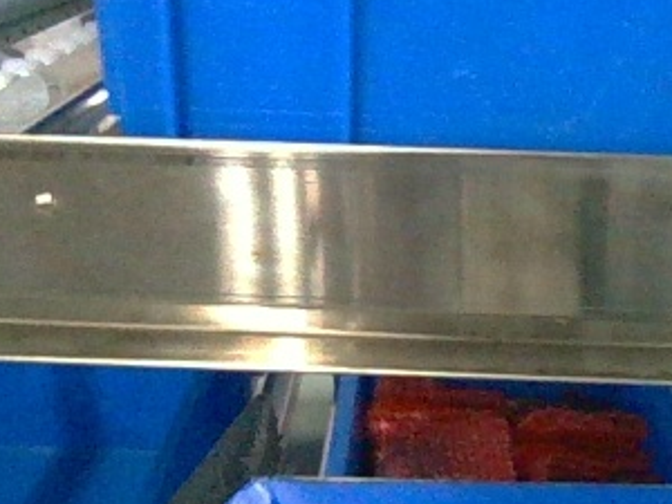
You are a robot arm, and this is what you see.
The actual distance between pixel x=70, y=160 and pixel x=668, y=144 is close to 8.8 inches.
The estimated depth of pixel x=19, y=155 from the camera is 13.6 inches.
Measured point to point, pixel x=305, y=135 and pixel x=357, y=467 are 23.0 inches apart.
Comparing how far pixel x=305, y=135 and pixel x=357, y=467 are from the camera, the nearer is pixel x=305, y=135.
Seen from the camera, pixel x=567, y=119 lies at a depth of 13.1 inches.
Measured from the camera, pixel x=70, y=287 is 14.7 inches away.
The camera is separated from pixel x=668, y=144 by 13.1 inches.
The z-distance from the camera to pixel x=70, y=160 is 13.5 inches.
